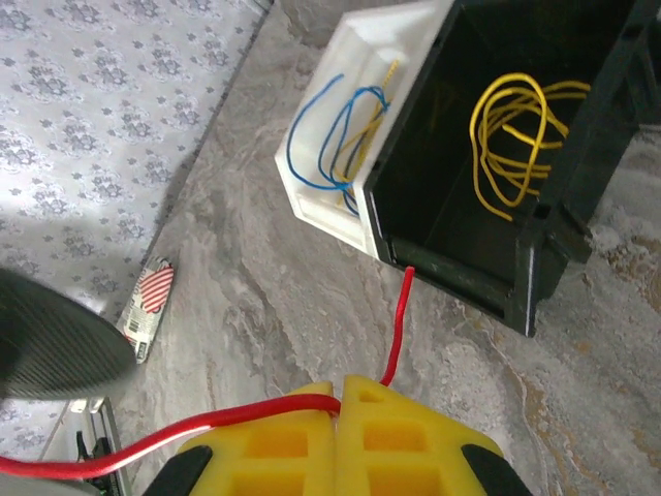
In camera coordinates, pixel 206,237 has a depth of 58.3cm.
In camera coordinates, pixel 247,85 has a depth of 63.8cm.
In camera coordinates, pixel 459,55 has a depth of 26.7cm.
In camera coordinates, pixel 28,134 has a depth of 59.9cm.
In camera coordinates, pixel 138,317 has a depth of 59.0cm.
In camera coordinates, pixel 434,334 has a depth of 29.0cm.
